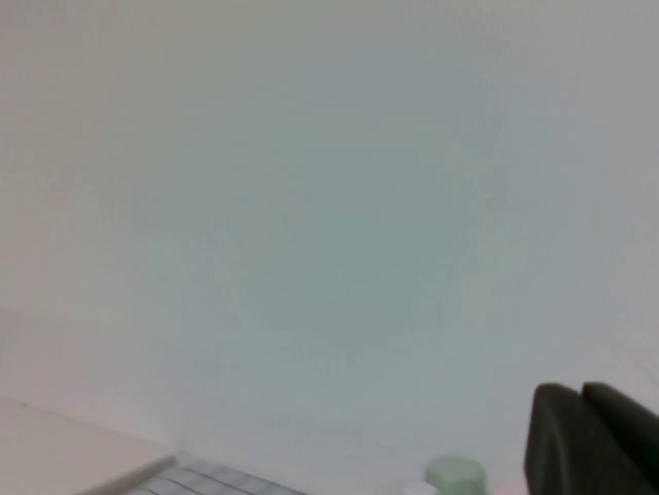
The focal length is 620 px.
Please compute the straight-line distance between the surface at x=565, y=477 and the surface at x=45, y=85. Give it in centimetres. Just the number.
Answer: 92.3
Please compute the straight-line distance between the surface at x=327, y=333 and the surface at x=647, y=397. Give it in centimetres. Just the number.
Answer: 31.8
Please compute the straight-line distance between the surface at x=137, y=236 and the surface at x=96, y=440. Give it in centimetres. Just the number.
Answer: 31.2
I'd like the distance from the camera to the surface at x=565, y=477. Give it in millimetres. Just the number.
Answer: 84
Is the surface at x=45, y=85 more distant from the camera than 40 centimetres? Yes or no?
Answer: yes
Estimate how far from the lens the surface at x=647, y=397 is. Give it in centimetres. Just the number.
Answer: 53.7
